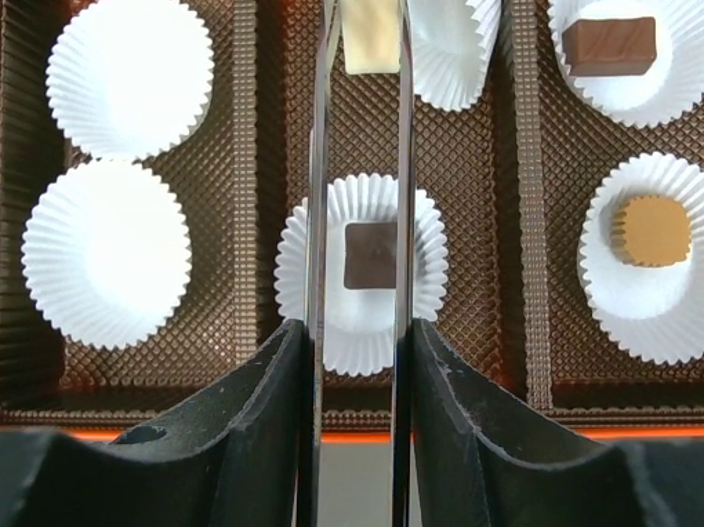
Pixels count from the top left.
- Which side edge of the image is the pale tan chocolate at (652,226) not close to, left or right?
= left
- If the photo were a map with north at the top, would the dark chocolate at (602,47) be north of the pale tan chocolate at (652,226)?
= yes
